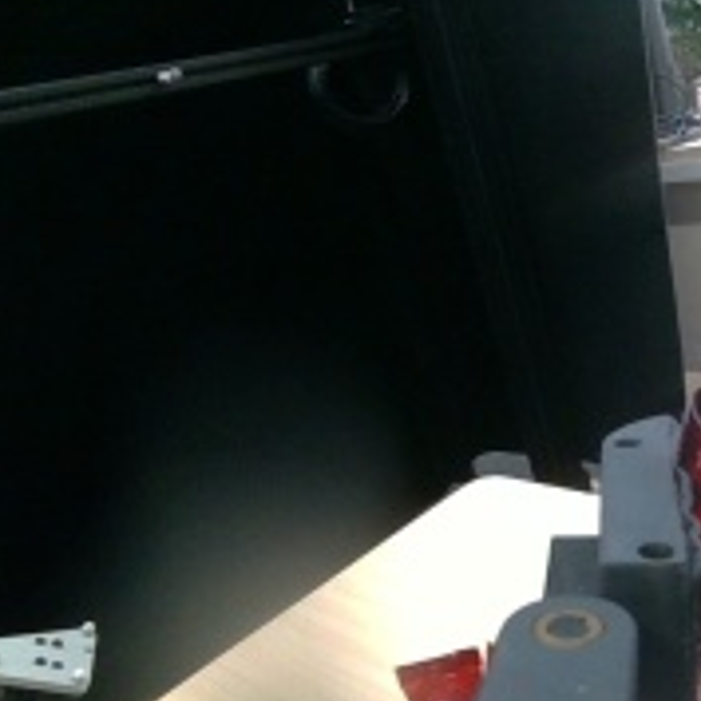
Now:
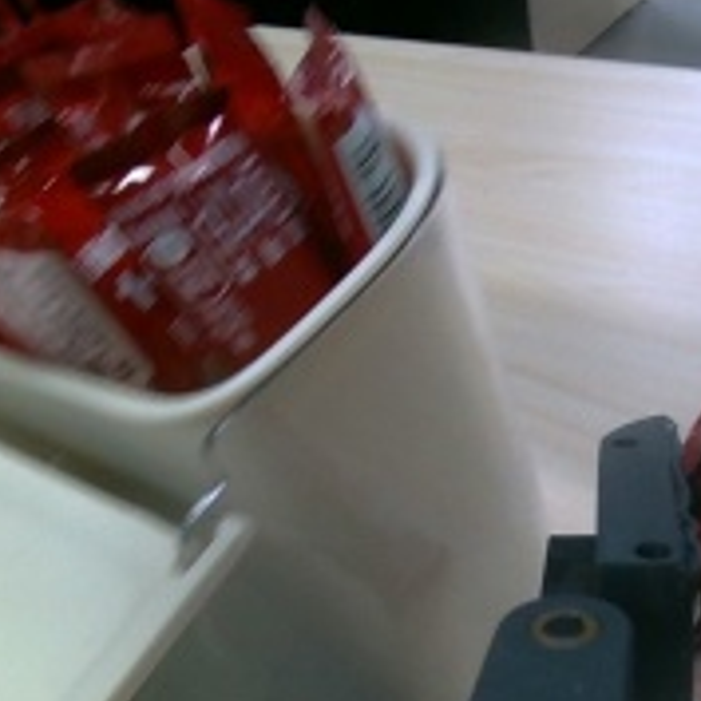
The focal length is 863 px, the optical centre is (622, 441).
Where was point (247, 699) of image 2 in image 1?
out of view
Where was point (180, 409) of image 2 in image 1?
out of view
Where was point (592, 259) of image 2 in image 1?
out of view
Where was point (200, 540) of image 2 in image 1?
out of view
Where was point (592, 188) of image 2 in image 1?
out of view
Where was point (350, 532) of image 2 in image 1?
out of view
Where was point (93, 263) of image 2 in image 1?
out of view
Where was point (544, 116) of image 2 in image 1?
out of view
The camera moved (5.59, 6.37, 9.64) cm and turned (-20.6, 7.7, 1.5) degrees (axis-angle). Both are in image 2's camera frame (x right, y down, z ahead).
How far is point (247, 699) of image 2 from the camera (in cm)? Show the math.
Same point in image 1: out of view, so can't triangulate
Estimated depth: about 13.8 cm
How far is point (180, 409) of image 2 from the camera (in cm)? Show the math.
Same point in image 1: out of view, so can't triangulate
Estimated depth: about 10.7 cm
